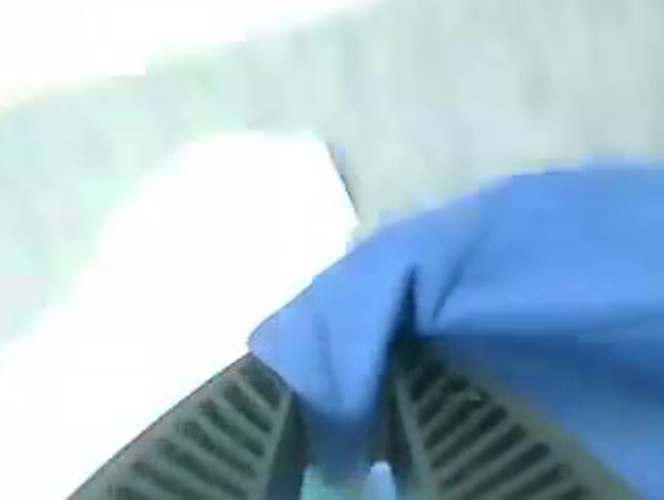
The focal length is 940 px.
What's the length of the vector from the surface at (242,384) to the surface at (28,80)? ~0.469 meters
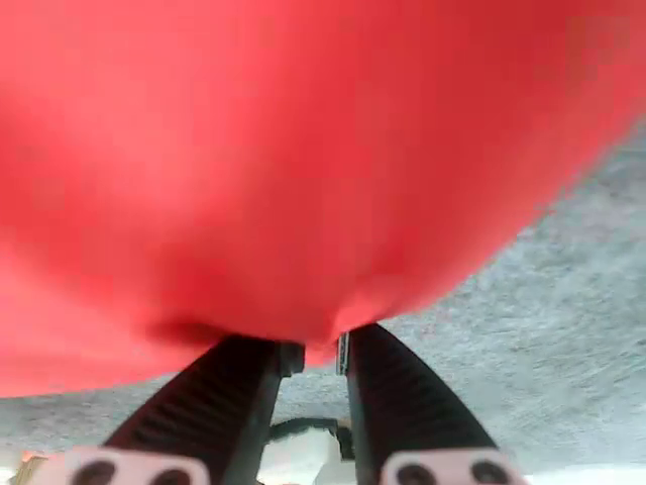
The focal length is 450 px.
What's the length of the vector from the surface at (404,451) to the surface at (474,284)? ~0.065 meters
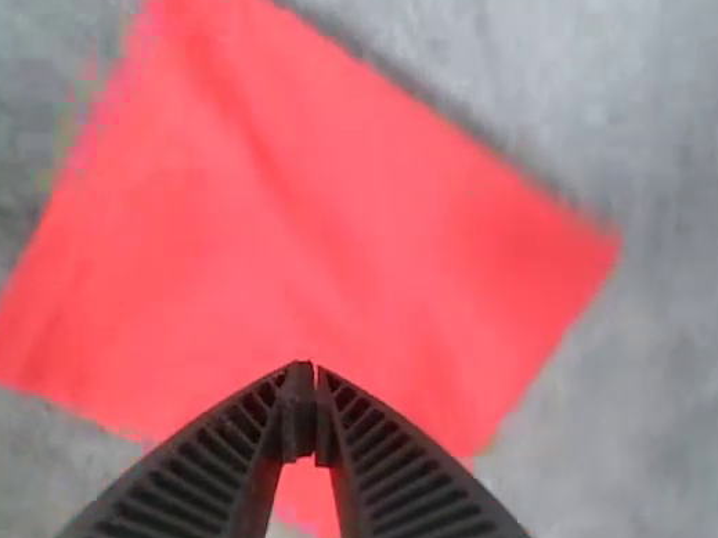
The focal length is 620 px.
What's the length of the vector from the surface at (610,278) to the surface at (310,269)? ~0.107 meters
